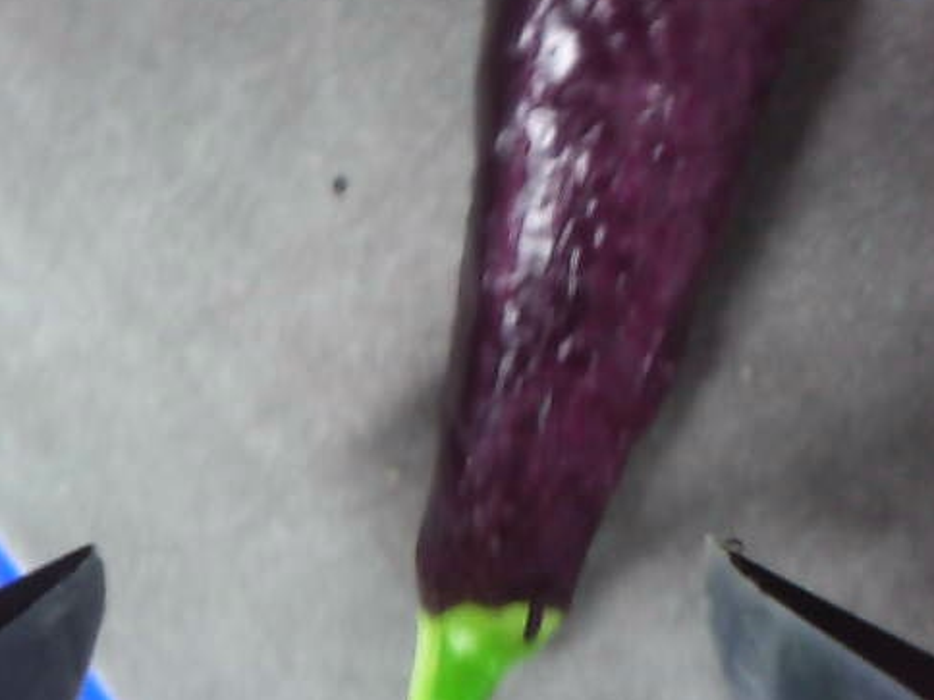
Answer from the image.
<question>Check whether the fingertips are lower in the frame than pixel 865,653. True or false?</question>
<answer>False</answer>
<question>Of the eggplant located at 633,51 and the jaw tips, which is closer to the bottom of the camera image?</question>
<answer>The jaw tips</answer>
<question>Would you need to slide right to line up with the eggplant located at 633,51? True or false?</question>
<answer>True</answer>
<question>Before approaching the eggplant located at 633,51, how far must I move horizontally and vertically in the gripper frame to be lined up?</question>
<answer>Right by 29 mm, up by 74 mm</answer>
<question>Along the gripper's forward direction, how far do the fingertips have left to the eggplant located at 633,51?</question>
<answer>~8 mm</answer>
